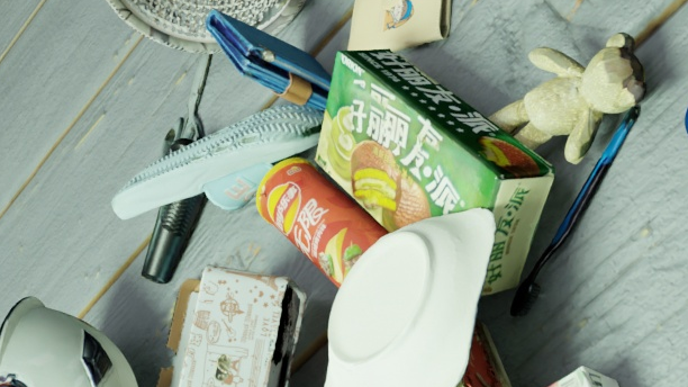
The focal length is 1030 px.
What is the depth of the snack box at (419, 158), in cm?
87.2
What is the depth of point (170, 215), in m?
1.111
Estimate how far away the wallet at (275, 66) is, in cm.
101.5
